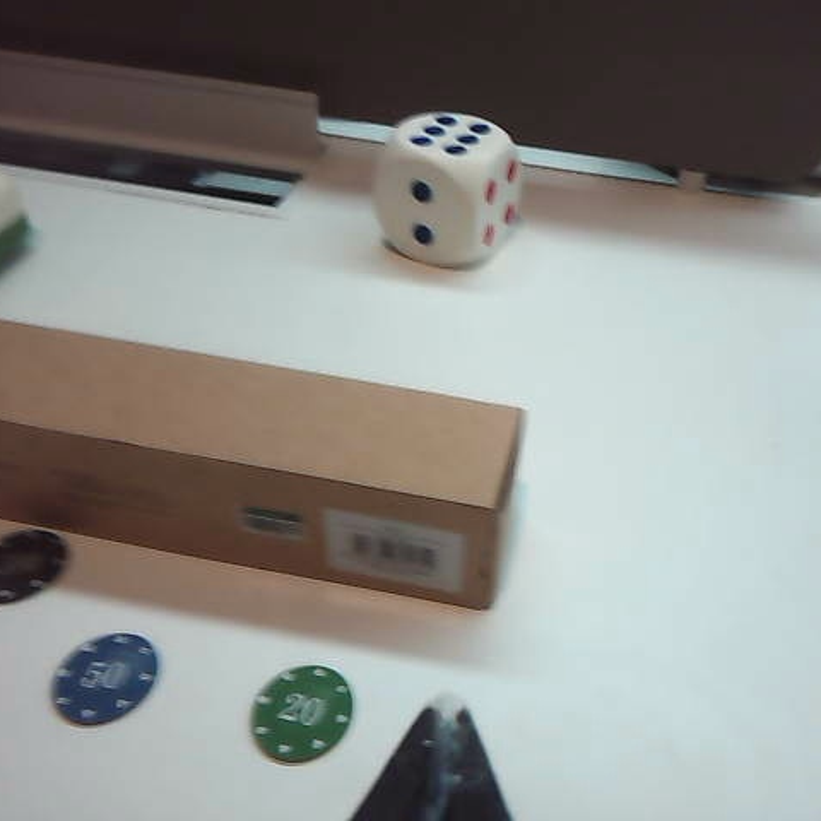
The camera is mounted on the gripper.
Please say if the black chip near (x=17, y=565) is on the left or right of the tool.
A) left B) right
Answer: A
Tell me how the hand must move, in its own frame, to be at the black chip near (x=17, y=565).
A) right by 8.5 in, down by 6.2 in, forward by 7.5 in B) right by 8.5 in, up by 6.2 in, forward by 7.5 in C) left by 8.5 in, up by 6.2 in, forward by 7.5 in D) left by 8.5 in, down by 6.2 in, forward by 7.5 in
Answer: D
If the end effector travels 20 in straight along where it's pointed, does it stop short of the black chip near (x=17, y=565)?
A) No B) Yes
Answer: A
